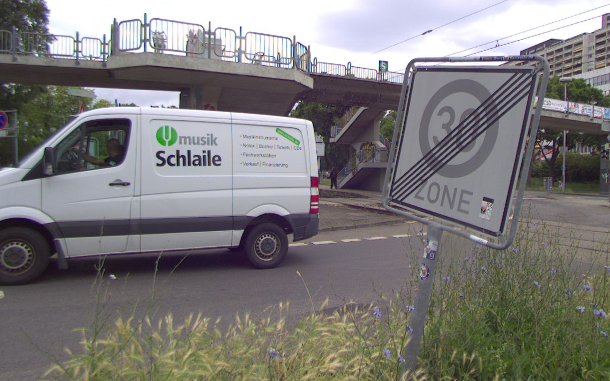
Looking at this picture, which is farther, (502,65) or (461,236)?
(461,236)

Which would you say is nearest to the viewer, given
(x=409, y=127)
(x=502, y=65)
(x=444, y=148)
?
(x=502, y=65)

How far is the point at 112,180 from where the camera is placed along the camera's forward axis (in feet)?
20.5

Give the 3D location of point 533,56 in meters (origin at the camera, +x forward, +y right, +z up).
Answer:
(2.06, 1.09, 0.61)

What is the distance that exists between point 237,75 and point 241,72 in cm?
40

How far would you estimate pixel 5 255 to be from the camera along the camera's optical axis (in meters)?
5.77

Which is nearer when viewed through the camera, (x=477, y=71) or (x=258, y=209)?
(x=477, y=71)

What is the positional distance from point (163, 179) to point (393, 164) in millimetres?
4675

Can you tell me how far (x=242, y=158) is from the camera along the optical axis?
694cm

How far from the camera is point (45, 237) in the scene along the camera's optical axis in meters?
6.33

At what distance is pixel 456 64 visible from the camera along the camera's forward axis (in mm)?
2382

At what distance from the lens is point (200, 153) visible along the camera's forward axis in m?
6.74

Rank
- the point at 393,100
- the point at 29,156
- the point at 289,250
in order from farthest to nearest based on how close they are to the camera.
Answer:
the point at 393,100
the point at 289,250
the point at 29,156

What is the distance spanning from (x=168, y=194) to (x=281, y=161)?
69.5 inches

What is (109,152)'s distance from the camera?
21.0 feet

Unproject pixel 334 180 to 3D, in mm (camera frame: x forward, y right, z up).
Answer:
(34523, 2286, 725)

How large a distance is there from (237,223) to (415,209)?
4629 millimetres

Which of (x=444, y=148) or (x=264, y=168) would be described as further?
(x=264, y=168)

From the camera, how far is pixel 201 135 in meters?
6.70

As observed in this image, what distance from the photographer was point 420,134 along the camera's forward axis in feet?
8.35

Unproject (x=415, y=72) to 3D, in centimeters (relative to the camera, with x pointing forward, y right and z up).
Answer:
(259, 65, 67)

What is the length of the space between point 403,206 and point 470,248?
6.43 metres

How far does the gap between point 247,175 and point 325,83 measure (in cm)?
1730
